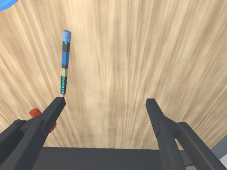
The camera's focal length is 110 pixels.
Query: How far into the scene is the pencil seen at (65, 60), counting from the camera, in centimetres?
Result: ~16 centimetres
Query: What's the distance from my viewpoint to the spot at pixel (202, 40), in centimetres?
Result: ~14 centimetres
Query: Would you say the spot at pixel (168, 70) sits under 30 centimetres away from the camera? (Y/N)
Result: Y
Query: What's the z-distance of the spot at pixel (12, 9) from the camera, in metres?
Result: ~0.13 metres
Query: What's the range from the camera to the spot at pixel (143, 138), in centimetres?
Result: ~29 centimetres
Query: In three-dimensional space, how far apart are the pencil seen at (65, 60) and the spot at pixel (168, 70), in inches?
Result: ~6 inches
